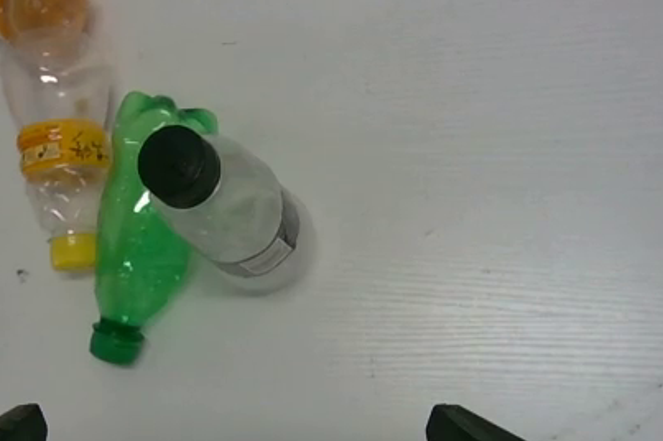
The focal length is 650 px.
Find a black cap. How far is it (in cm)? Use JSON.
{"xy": [176, 160], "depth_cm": 24.8}
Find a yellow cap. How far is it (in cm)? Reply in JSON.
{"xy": [74, 247], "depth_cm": 39.3}
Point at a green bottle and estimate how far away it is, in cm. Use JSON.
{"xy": [143, 262], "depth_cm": 36.9}
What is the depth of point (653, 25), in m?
0.353
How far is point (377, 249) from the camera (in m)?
0.379
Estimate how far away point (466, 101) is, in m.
0.375
